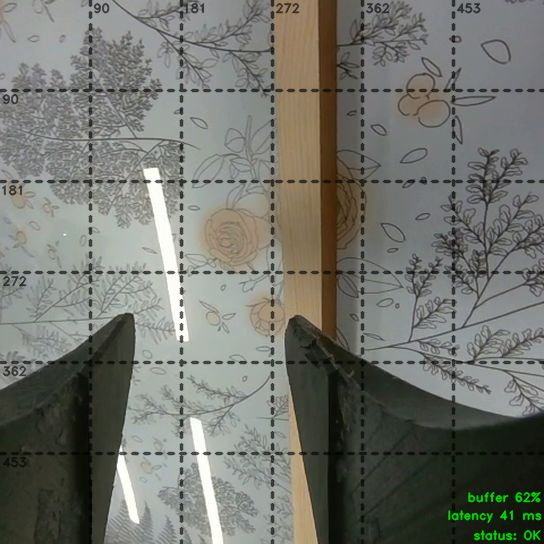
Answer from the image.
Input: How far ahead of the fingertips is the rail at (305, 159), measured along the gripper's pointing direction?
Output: 49 mm.
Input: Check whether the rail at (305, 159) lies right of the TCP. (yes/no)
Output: Yes.
